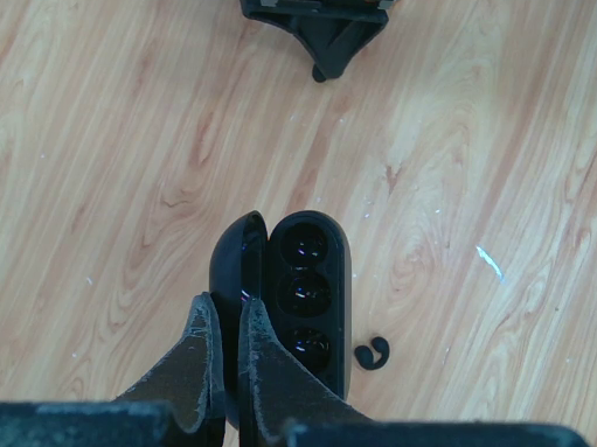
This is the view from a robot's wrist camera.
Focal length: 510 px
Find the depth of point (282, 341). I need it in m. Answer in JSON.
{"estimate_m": 0.134}
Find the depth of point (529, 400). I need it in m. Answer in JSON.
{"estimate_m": 0.383}
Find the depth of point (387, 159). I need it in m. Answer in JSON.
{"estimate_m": 0.423}
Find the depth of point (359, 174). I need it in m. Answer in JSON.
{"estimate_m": 0.421}
